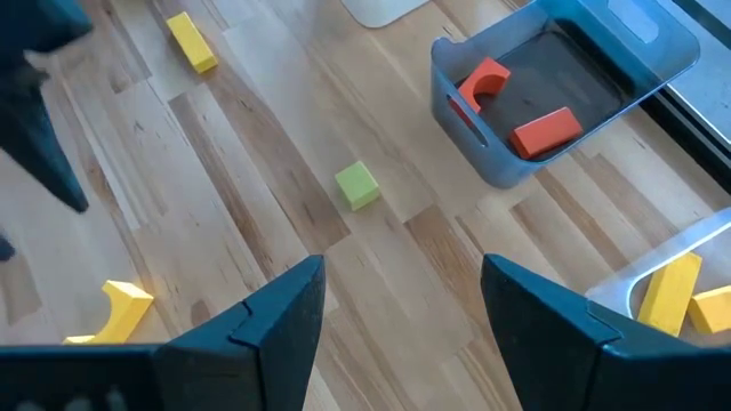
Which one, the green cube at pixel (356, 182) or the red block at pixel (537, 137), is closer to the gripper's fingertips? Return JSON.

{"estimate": "green cube"}

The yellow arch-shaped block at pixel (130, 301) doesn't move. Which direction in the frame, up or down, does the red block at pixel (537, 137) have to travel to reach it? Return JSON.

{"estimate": "down"}

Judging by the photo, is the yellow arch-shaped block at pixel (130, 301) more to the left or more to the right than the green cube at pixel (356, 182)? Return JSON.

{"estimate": "left"}

